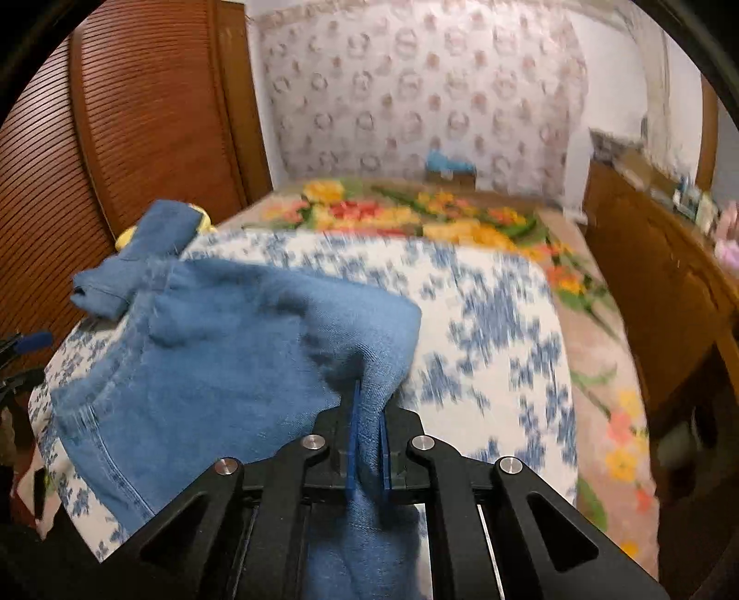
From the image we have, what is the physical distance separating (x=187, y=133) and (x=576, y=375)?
152.6 cm

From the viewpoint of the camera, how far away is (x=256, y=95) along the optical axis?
1701 millimetres

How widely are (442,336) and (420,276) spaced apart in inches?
3.22

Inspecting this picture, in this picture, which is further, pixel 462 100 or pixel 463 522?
pixel 462 100

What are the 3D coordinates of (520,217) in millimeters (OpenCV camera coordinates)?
(649, -426, 1070)

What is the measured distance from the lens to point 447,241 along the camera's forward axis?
924 millimetres

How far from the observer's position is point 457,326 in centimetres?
25.0

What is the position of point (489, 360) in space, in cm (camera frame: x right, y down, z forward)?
(9.9, 3.3, 22.1)

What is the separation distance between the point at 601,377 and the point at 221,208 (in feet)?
5.040

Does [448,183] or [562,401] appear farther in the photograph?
[448,183]

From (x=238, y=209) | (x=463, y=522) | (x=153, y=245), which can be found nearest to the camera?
(x=463, y=522)

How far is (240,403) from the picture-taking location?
0.552 ft

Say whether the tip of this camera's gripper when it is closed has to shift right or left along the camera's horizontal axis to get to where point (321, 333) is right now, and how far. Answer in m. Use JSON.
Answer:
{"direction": "left", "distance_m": 0.027}

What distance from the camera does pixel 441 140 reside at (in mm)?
1654

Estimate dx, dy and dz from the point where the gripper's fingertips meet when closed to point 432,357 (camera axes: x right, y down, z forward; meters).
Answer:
(0.052, -0.006, 0.102)

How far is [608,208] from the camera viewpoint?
1.178 m

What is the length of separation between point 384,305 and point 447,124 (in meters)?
1.928

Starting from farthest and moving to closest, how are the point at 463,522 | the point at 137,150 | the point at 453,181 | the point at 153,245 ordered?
the point at 453,181, the point at 137,150, the point at 153,245, the point at 463,522

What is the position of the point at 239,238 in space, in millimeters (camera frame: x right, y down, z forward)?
(-207, -134, 449)

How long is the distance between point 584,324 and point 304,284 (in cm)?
74.8

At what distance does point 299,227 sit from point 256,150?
1.451 m

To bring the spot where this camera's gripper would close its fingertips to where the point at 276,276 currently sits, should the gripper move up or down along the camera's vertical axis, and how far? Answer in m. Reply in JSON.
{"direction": "up", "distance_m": 0.069}

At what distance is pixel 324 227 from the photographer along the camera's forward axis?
1.043 m

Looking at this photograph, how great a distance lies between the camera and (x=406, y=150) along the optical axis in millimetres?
1776

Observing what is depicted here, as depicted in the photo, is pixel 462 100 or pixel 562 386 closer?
pixel 562 386

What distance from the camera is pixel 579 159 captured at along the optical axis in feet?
4.400

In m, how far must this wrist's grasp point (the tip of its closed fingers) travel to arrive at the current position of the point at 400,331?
0.064
